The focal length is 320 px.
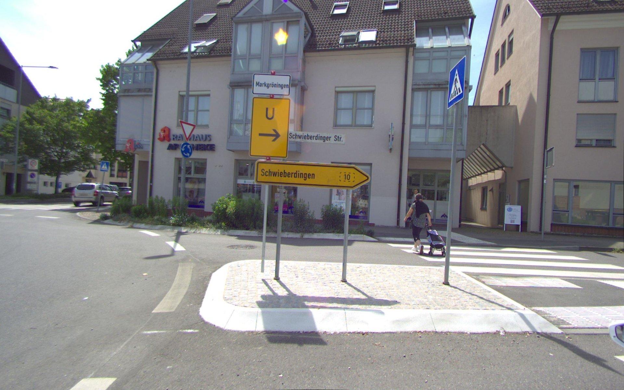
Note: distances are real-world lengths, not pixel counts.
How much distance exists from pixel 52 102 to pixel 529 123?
3812cm

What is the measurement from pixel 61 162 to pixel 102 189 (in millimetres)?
11607

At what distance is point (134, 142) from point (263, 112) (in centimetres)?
1500

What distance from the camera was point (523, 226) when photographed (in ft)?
47.9

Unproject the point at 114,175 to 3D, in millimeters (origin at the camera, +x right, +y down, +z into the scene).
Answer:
(-32169, -3397, 51499)

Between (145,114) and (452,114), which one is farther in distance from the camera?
(145,114)

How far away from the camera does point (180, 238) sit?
9.19 metres

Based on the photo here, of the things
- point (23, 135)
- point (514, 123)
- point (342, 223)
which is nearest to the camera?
point (342, 223)

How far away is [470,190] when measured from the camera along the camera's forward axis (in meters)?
24.4

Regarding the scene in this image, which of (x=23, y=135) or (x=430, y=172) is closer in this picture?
(x=430, y=172)

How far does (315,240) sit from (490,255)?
4.68m

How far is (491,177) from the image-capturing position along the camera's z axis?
1933 centimetres

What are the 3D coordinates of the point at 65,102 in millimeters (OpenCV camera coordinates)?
(-22826, -8336, 29350)

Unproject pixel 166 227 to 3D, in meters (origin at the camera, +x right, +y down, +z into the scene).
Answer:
(-5.31, 1.05, 11.51)

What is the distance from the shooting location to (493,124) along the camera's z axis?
16688 mm

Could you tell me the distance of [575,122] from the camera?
13902 mm

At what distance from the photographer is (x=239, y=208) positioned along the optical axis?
36.9 feet

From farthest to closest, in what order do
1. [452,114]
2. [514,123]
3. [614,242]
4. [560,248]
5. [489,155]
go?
[489,155] → [514,123] → [614,242] → [560,248] → [452,114]

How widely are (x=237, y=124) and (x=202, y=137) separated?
221cm

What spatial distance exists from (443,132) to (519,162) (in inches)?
189

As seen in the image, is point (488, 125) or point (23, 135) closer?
point (488, 125)

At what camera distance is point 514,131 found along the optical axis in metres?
16.1

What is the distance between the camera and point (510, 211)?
1476 cm
